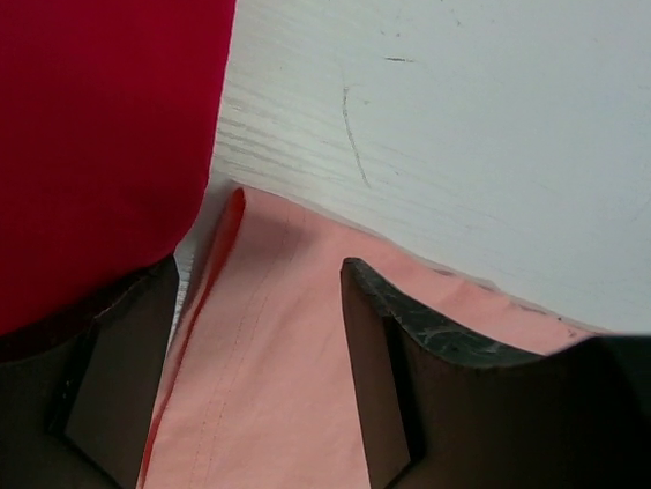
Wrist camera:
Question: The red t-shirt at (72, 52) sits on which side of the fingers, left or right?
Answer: I'd say left.

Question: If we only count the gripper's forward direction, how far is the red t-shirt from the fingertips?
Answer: 1.5 centimetres or so.

